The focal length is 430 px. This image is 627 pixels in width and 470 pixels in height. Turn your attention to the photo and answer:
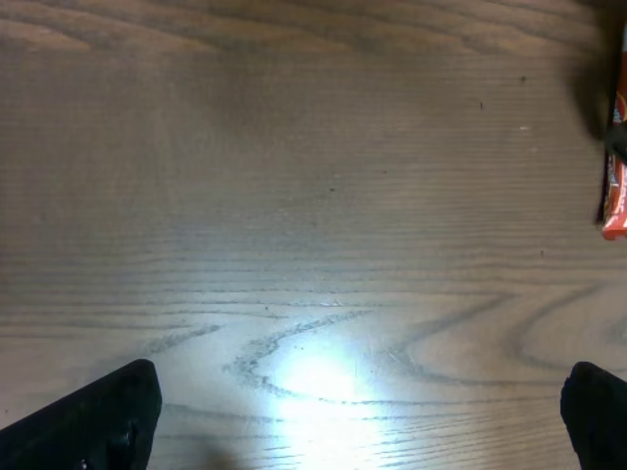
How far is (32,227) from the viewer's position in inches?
10.94

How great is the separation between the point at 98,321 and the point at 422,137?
25.0cm

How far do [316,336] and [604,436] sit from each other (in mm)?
239

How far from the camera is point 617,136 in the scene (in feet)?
0.905

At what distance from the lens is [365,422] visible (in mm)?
317

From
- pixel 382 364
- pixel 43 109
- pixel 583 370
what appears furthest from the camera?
pixel 382 364

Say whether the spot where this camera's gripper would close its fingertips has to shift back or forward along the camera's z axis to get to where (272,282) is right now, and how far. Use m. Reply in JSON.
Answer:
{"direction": "forward", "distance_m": 0.203}

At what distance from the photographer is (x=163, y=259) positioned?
28.8 centimetres

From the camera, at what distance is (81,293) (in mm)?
285

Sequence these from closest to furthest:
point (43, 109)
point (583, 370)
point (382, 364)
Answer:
point (583, 370) → point (43, 109) → point (382, 364)

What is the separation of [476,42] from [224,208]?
214 mm

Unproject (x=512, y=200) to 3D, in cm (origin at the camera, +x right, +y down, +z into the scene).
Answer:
(15.3, -2.7, 31.1)

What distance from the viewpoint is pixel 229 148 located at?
28.5cm

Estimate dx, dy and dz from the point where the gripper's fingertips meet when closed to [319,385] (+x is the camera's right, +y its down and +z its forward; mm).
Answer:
(-4, 76, 215)

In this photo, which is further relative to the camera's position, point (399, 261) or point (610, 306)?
point (610, 306)

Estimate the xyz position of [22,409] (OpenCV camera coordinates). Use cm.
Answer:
(-18.5, 11.2, 28.9)

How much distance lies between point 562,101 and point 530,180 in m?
0.066

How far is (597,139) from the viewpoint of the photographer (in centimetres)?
31.3

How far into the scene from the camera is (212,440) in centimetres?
30.6

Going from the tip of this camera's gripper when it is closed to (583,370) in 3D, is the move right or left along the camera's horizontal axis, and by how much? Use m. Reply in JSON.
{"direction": "right", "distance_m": 0.048}

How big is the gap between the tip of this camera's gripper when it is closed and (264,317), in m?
0.211

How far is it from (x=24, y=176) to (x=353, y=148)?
0.671 ft

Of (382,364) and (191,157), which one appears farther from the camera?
(382,364)

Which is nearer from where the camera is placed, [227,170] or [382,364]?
[227,170]

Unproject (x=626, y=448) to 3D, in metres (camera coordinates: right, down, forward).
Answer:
(0.056, 0.038, 0.069)

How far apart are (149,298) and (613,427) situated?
0.272m

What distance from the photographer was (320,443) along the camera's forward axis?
0.315m
